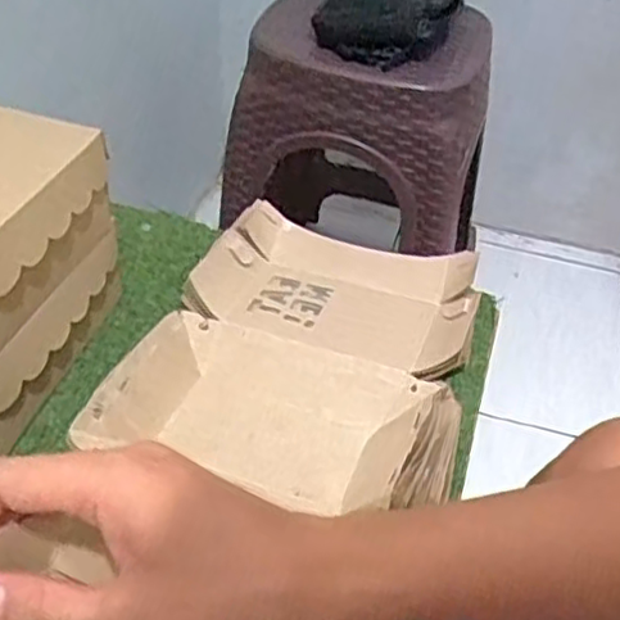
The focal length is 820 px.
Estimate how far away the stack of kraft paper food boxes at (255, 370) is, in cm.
55.3
